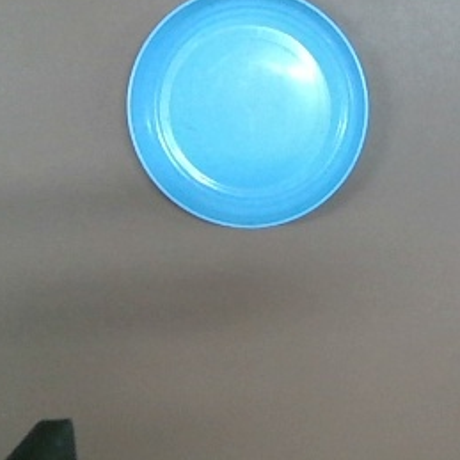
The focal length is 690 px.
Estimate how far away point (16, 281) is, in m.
0.60
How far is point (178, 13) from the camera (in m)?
0.56
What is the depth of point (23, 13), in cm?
57.5
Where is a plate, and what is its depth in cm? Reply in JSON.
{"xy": [245, 96], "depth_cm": 57.8}
